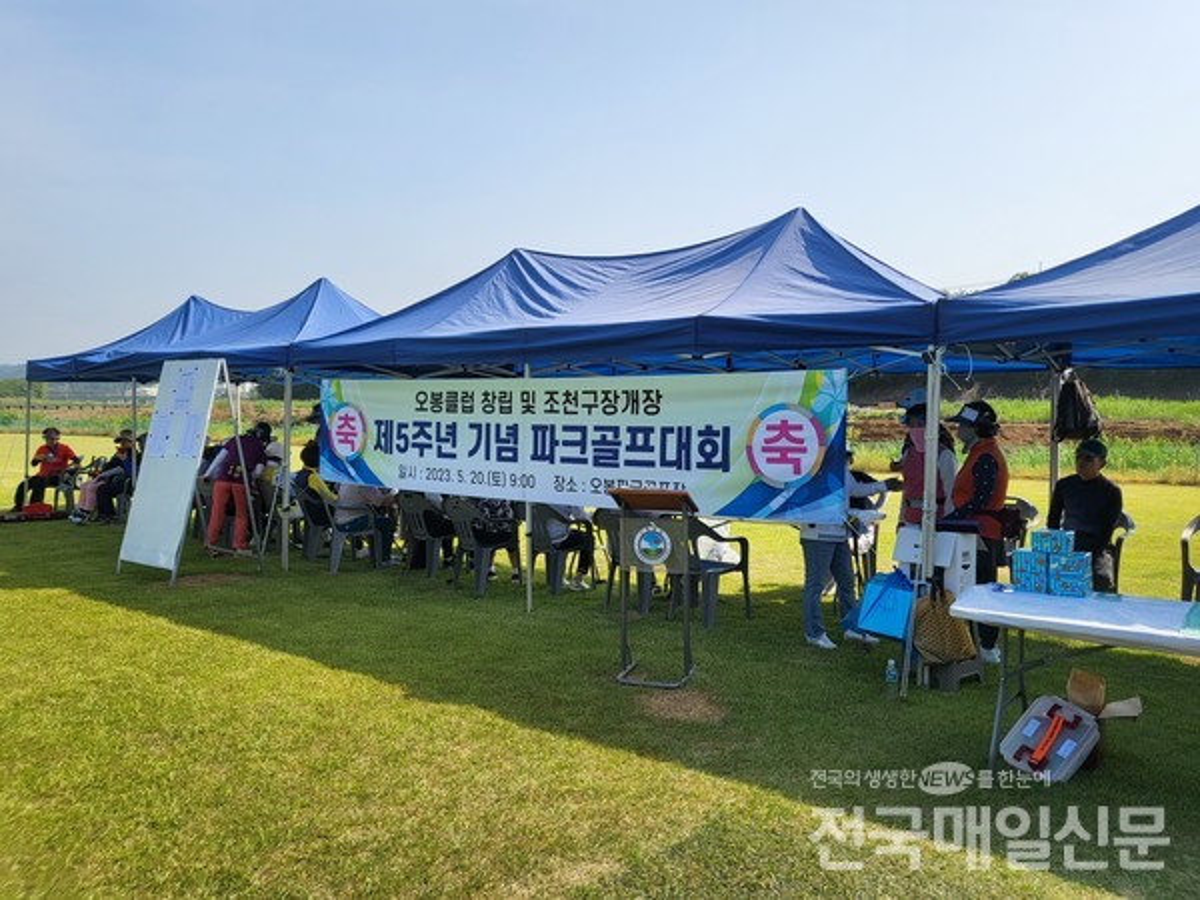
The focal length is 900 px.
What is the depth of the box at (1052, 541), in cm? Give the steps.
Endpoints: (1030, 540), (1074, 542)
Actual span ≈ 21.3 cm
Span in the image = √((1074 − 1030)² + (542 − 540)²) = 44 px
Distance = focal length × actual span / span in the image = 900 × 21.3 / 44 = 435.7 cm
